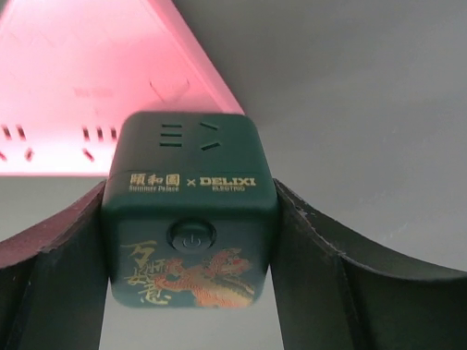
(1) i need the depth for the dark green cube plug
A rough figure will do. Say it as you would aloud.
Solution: one hundred nine millimetres
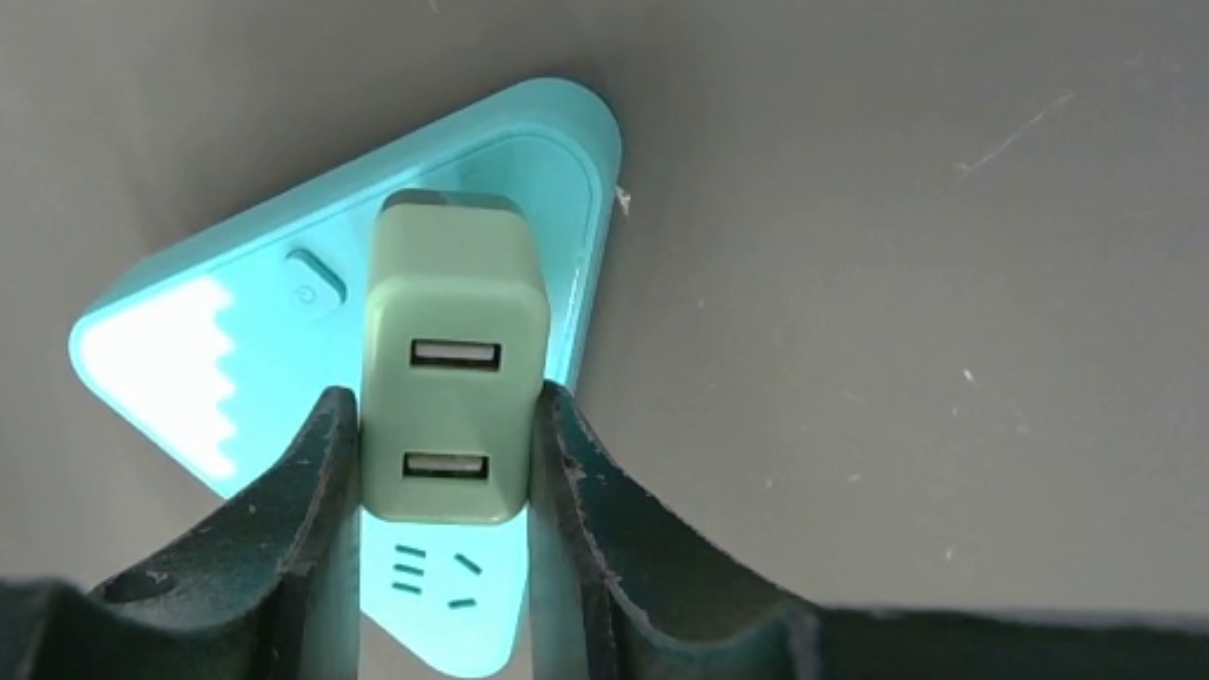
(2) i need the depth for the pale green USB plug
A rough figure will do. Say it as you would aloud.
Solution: one hundred twenty-five millimetres
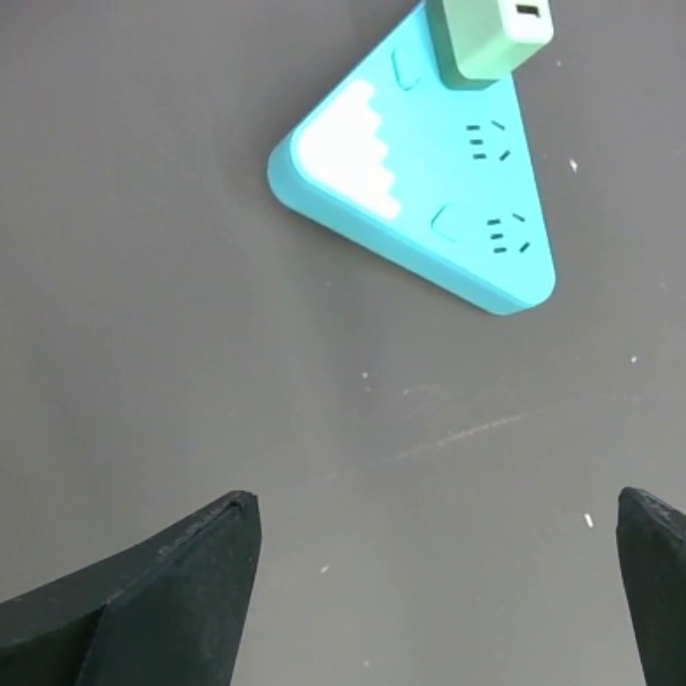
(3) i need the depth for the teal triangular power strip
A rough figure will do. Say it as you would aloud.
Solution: two hundred eighty-two millimetres
